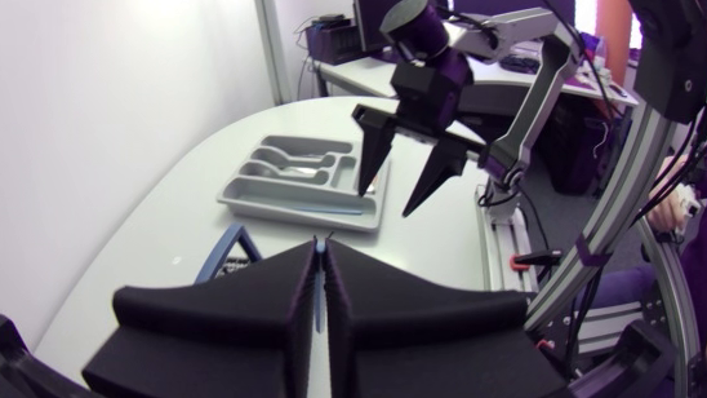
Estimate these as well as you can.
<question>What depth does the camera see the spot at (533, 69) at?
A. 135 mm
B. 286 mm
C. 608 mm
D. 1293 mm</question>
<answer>D</answer>
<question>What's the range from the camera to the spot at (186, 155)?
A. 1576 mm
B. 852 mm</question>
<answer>B</answer>
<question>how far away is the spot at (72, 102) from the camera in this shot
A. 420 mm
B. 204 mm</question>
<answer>A</answer>
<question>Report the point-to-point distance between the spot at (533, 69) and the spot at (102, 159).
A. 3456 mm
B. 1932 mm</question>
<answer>B</answer>
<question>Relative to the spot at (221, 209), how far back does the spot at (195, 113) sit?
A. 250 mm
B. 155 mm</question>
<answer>A</answer>
